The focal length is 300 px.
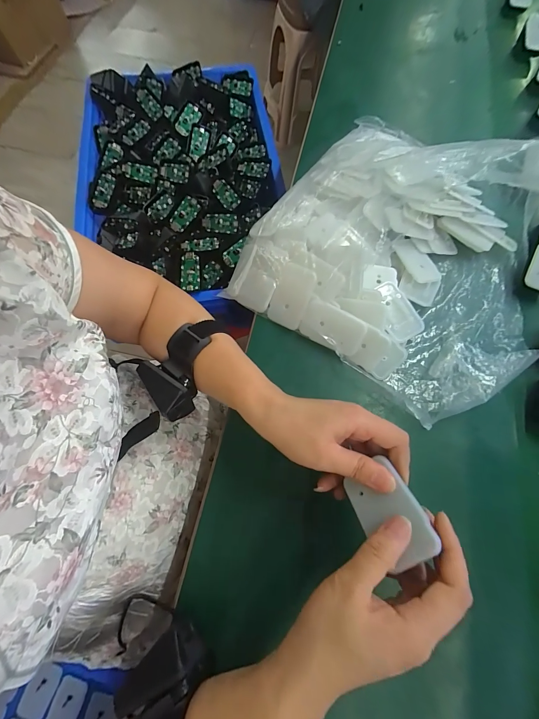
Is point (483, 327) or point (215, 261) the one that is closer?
point (483, 327)

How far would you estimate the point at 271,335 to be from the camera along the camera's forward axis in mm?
365

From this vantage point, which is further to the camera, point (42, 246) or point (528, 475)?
point (528, 475)

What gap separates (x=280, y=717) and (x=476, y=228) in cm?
48.7

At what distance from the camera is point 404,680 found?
0.25m

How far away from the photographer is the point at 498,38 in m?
0.60

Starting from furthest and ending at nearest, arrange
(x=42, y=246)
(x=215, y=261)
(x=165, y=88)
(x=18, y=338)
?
(x=165, y=88), (x=215, y=261), (x=42, y=246), (x=18, y=338)

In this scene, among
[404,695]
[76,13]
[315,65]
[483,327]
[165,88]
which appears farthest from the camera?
[76,13]

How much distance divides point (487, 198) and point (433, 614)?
0.44 m

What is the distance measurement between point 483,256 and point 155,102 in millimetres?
703

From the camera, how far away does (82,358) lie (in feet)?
0.72

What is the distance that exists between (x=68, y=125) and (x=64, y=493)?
2.15 metres

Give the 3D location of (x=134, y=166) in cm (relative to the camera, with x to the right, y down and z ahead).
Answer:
(-25.8, -37.2, 57.7)

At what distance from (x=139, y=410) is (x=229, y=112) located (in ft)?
2.25

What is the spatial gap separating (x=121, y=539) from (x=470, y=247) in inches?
19.70

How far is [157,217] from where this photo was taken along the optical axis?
0.57 metres

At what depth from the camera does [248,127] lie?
0.66 metres

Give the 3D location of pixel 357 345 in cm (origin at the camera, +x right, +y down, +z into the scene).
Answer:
(9.6, -1.6, 33.2)

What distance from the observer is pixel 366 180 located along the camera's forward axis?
1.256 feet

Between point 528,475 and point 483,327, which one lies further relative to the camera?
point 483,327

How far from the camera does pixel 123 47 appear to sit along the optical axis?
1619mm

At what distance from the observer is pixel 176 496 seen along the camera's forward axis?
321 mm

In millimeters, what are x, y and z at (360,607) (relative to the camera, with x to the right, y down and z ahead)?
(55, 149, 184)
